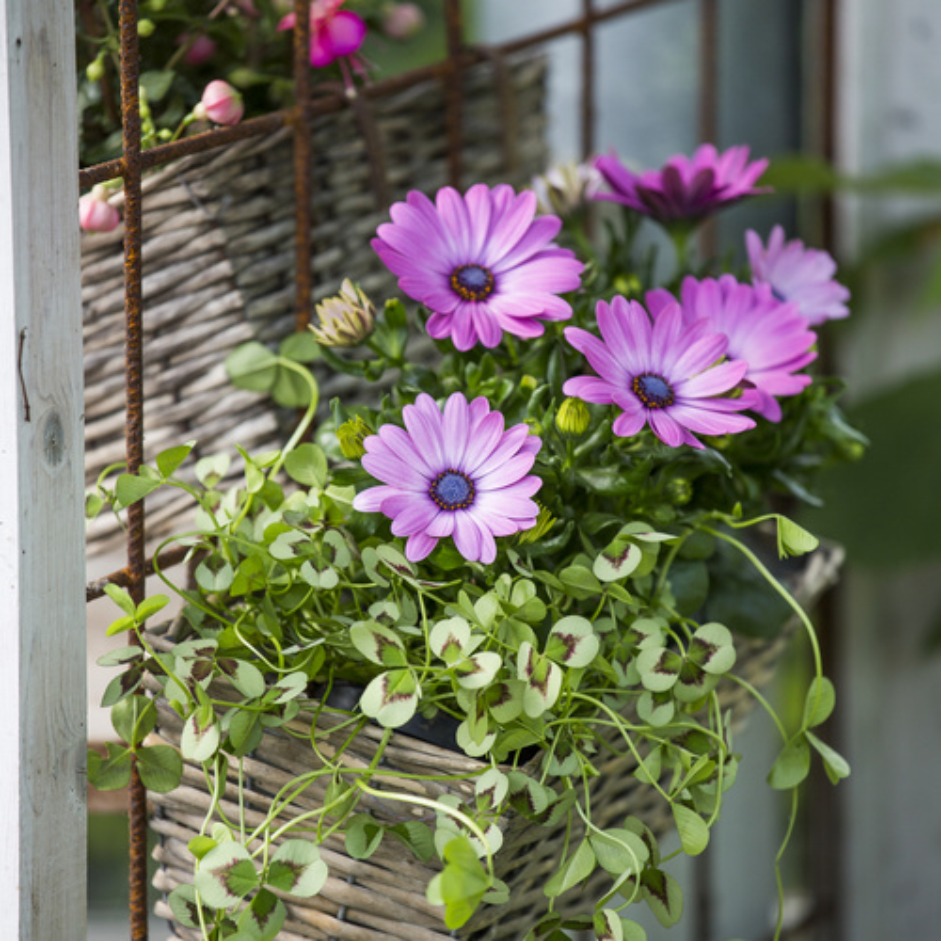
- Hey, how wide's the green leaf at (224,876)? Reply in plain English.
- About 2.0 cm, judging by the image.
- Hey, how wide's the flower bud at (345,317)? Reply in plain English.
- About 1.8 cm, judging by the image.
- Hey, how wide's the dark purple daisy at (478,262)? Reply in plain English.
- About 7.0 cm, judging by the image.
- Which one is deeper in the image, the green leaf at (224,876) or the woven willow basket at (255,260)? Reply in plain English.
- Farther: the woven willow basket
- What's the overall length of the clover-like leaf at (537,680)? Reply in plain English.
- 2.1 cm, roughly.
- Depth estimate for the clover-like leaf at (537,680), please. Reply in plain English.
- Around 50.2 cm.
